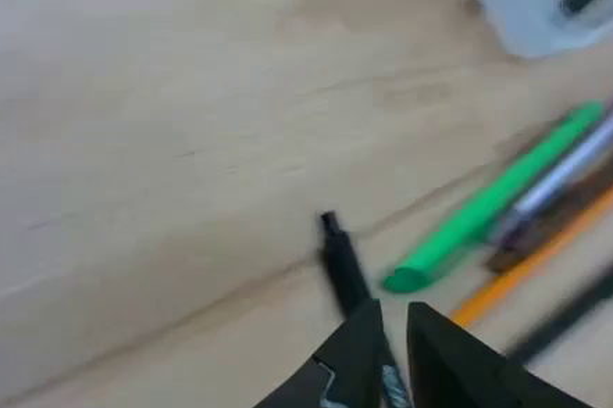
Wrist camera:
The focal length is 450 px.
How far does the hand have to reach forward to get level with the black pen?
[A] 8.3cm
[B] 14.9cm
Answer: [A]
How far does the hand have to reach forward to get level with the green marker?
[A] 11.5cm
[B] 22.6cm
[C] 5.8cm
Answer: [A]
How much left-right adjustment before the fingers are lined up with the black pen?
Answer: Left: 1.5cm
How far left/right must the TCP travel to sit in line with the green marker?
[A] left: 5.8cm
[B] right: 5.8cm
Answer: [B]
